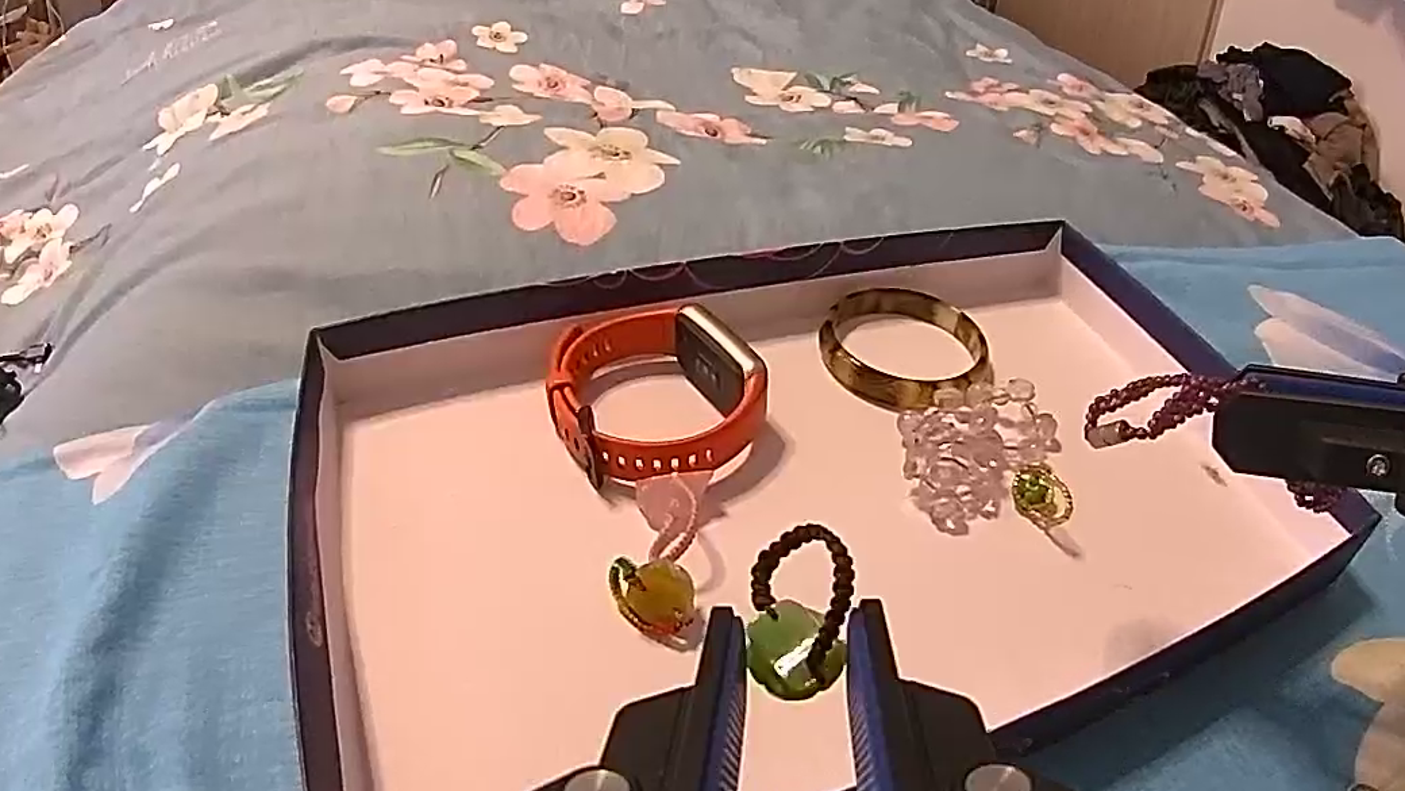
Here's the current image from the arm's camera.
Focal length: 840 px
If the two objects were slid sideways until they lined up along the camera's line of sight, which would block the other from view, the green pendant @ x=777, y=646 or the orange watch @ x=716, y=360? the green pendant
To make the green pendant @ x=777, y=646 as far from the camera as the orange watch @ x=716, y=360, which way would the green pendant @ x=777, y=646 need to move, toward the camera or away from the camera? away from the camera
